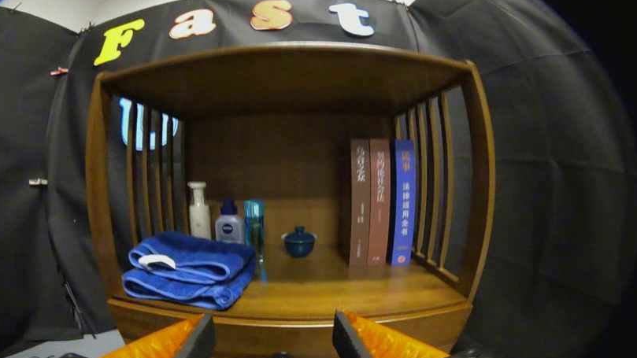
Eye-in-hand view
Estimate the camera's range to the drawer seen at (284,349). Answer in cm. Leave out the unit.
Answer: 25.4
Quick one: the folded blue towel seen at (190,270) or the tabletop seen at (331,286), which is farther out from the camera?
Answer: tabletop
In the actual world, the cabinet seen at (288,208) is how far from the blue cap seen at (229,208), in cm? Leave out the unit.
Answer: 16.1
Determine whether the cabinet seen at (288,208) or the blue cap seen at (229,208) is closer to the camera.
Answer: blue cap
